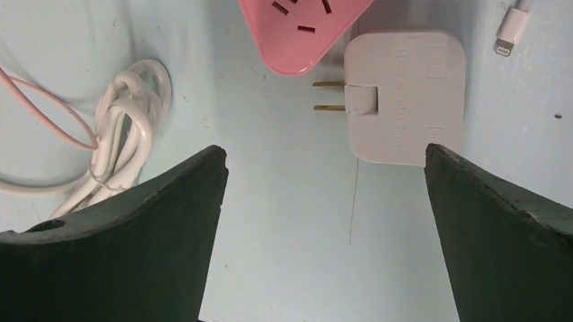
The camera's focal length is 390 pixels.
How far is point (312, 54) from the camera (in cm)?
17.3
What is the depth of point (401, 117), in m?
0.185
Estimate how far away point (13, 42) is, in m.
0.262
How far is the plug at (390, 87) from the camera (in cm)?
19.1
